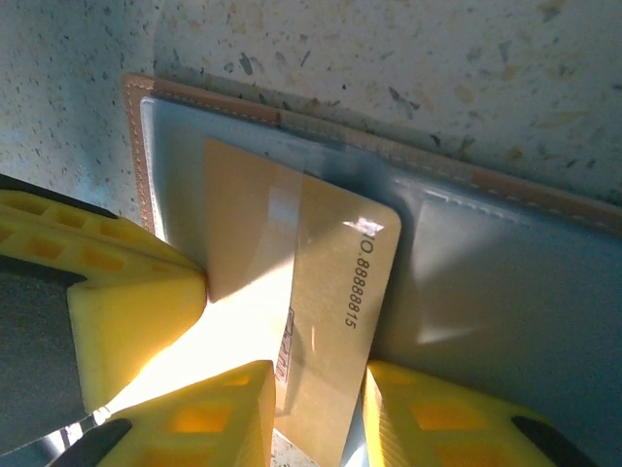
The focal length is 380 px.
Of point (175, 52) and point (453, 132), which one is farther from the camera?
point (175, 52)

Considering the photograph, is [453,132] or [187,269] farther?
[187,269]

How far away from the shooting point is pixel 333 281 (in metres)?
0.086

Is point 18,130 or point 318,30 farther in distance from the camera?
point 18,130

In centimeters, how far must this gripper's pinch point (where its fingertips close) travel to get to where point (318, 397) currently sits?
1.4

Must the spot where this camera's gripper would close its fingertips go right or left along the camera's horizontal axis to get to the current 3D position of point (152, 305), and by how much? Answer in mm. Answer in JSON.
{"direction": "left", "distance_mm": 42}

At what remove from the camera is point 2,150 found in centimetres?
21.8

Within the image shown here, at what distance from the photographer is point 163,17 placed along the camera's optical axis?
100 millimetres

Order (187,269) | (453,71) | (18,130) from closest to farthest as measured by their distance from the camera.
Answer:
(453,71)
(187,269)
(18,130)

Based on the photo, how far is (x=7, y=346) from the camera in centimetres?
7.7

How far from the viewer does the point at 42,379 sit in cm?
8.2

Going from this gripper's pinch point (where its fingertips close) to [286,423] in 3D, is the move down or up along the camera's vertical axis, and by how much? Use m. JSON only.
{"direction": "down", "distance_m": 0.024}

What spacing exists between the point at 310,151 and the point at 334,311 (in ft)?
0.120

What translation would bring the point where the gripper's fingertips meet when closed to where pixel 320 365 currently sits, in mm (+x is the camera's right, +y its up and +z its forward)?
(1, 2, 5)

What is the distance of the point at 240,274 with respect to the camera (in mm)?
106

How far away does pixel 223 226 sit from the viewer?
0.104 m

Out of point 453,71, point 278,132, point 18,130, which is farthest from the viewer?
point 18,130

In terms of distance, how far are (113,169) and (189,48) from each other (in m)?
0.069

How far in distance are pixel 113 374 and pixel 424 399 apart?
0.071m

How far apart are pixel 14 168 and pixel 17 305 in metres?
0.189

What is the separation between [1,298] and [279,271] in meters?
0.057

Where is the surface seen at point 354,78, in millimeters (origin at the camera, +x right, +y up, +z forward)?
(8, 31, 74)

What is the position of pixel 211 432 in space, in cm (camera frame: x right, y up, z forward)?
(-1.6, -3.1, 6.0)

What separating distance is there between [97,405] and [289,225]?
63 millimetres

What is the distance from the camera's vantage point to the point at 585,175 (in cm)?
5.7

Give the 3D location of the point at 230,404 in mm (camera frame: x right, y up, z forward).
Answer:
(-15, -30, 69)

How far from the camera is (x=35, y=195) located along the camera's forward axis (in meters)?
0.107
